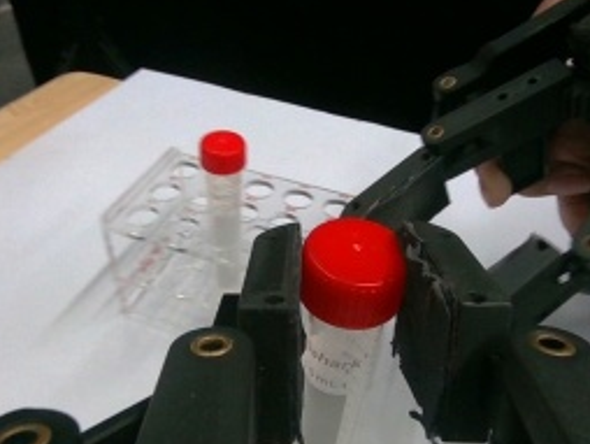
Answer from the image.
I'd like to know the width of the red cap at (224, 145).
19 millimeters.

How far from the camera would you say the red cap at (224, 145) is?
222 millimeters.

